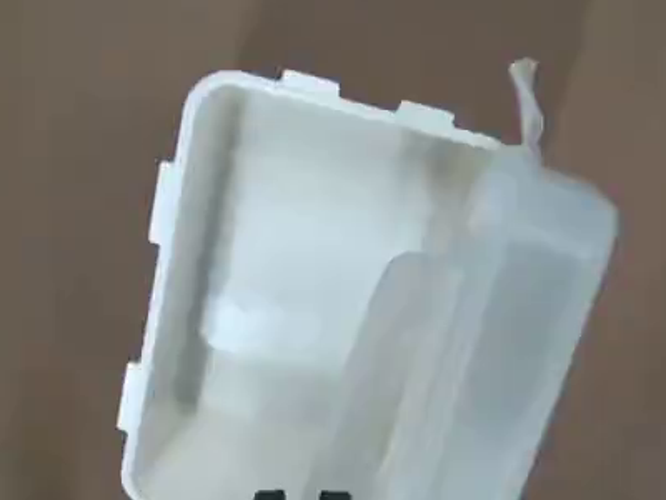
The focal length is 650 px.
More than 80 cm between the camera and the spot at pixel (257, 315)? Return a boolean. False
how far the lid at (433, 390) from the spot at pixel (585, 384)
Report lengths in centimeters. 28.5 cm
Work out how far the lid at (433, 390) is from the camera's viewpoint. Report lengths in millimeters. 185 mm
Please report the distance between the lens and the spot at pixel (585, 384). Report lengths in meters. 0.427 m
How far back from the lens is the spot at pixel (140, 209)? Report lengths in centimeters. 38.8 cm
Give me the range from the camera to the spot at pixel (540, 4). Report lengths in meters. 0.369 m
